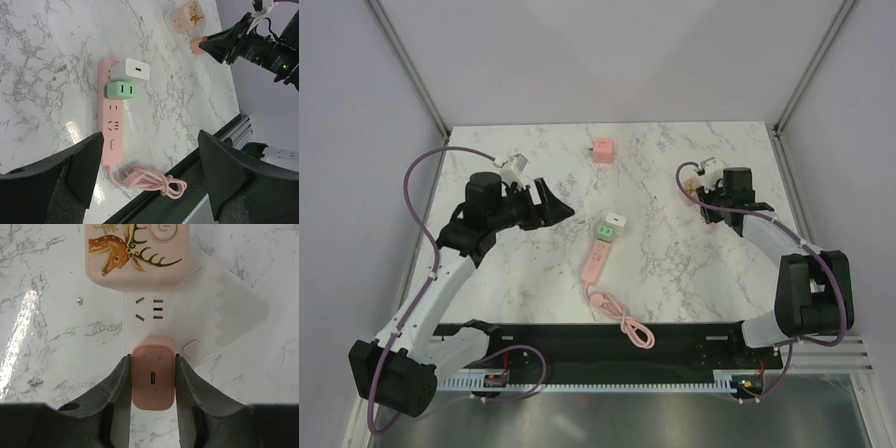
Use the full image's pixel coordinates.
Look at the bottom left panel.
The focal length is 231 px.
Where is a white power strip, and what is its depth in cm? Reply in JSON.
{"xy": [197, 295], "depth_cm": 17.6}
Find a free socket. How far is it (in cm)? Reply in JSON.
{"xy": [150, 308], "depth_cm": 17.5}
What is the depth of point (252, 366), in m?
0.234
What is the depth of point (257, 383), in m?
0.236
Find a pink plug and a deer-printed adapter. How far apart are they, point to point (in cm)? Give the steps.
Pink plug: at (154, 382), depth: about 14.0 cm
Deer-printed adapter: at (138, 239), depth: about 11.8 cm
Gap across the image: about 7.9 cm
Depth gap = 14.0 - 11.8 = 2.2 cm
Total distance = sqrt(gap across the image^2 + depth gap^2) = sqrt(7.9^2 + 2.2^2) = 8.2 cm
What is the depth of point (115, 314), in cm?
21.1
